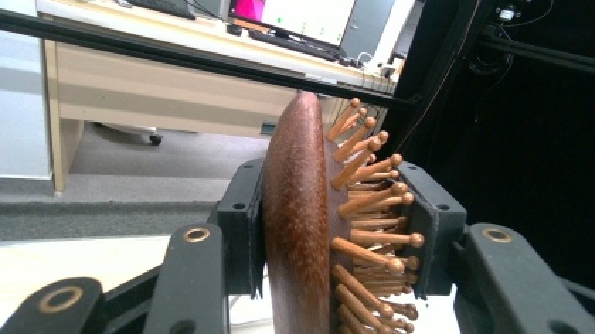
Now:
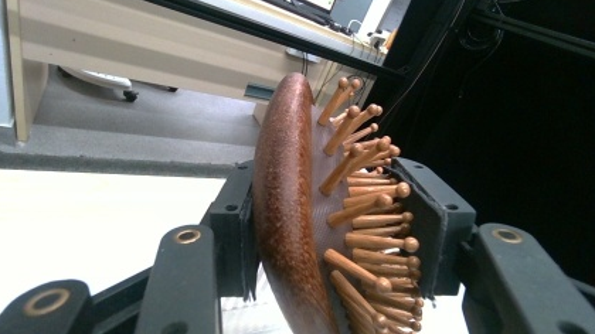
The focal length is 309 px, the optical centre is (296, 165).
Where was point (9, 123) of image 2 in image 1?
[48, 176]
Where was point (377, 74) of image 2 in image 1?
[389, 106]
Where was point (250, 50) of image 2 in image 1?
[263, 91]
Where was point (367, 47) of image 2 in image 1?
[378, 78]
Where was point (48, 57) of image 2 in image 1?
[82, 114]
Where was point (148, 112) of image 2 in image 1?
[171, 154]
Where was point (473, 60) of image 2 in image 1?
[486, 84]
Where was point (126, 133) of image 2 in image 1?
[152, 176]
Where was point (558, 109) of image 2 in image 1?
[581, 129]
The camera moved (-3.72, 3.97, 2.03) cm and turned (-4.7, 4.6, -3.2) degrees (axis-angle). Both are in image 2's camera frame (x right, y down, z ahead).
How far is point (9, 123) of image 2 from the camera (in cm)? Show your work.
In image 1: (48, 176)
Lens distortion: small
With the camera's turn undone = (48, 176) rotated by (4.7, -4.6, 3.2) degrees = (4, 135)
Shift in y = 135 - 123 = 12 px
Pixels from centre = 135 - 165 = -30 px
Depth = (focal length · move down - pixels from centre · move ahead) / shift = (309 · 3.97 - (-30) · 2.03) / 12 = (1226.73 - (-60.9)) / 12 = 1287.63 / 12 = 107.3 cm
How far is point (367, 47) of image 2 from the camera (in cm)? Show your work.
In image 1: (378, 78)
Lens distortion: small
With the camera's turn undone = (378, 78) rotated by (4.7, -4.6, 3.2) degrees = (359, 56)
Shift in y = 56 - 47 = 9 px, too small to triangulate
Estimated depth ≈ 150.1 cm
